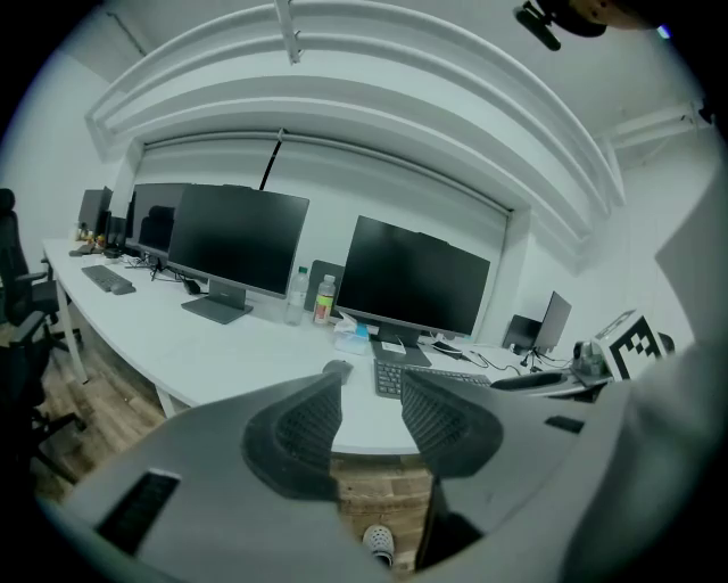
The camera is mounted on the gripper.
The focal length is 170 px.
Measured from the camera, the closer of point [236, 264] and the mouse at [337, 367] is the mouse at [337, 367].
The distance between the lens and point [313, 140] is 0.860 metres.
Depth-wise, point [221, 195] exceeds point [263, 358] by 0.065 metres.
The depth of point [428, 214] is 1.034 metres.
Point [397, 153] sits 0.909 metres from the camera.
Relative to the camera, point [382, 223] sits at a depth of 0.544 metres.
The direct distance between the mouse at [337, 367] and point [263, 358] works out to 0.187 metres.
